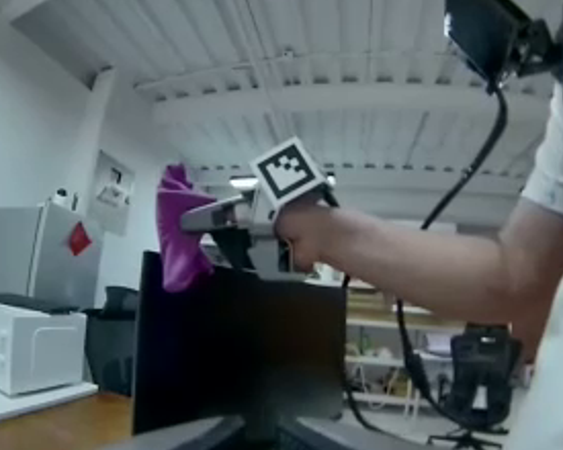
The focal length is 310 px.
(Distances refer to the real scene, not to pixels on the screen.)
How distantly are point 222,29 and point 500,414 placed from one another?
10.045 feet

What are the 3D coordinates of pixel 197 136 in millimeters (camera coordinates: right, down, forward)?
(-864, -957, 3173)

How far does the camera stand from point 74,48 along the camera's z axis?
1.86 meters

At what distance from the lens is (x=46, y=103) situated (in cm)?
167.9

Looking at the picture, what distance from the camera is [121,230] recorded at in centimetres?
224.4

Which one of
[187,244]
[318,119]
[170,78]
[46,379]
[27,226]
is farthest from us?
[318,119]

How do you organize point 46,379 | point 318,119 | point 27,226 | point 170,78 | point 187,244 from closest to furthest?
point 187,244 → point 46,379 → point 27,226 → point 170,78 → point 318,119

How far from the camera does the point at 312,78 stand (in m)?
2.30

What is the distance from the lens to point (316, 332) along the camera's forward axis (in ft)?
2.13

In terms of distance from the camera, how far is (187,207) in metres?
0.39

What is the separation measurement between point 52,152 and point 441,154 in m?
3.50

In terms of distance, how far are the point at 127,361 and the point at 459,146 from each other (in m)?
3.37

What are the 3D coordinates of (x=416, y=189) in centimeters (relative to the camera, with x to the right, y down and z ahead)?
(165.7, -46.1, 374.4)

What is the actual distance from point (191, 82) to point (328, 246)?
8.132 feet

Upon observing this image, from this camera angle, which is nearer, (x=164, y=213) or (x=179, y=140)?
(x=164, y=213)

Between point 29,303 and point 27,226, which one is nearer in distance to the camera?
point 29,303

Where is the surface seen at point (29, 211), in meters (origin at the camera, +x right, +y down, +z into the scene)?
(-1.213, -0.102, 1.229)

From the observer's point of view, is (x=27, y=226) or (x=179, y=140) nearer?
(x=27, y=226)

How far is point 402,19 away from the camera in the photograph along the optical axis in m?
1.68

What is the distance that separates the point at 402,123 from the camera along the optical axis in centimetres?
273.1

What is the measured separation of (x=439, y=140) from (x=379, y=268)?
10.129 ft

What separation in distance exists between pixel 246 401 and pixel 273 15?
2.02 metres

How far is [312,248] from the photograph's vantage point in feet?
1.16
